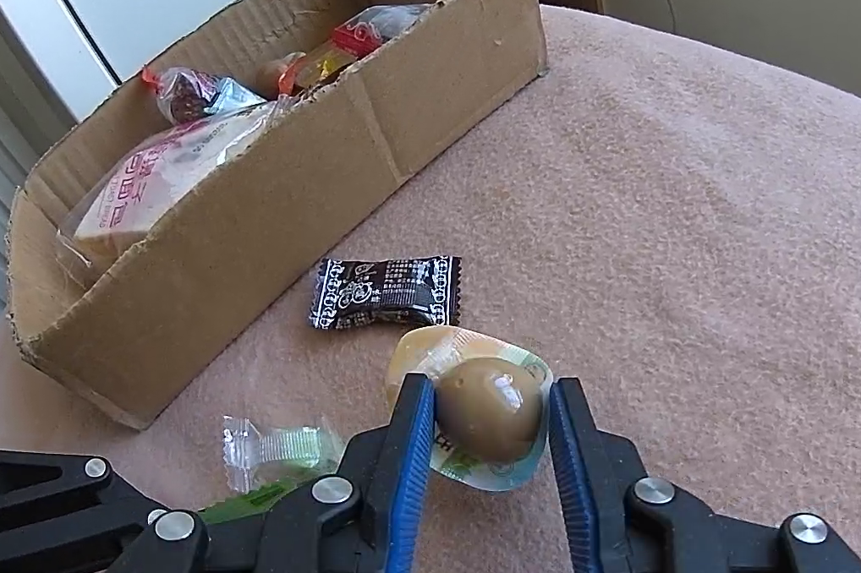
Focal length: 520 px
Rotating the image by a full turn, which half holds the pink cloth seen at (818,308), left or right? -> right
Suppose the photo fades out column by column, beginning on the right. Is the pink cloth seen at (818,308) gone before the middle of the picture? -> yes
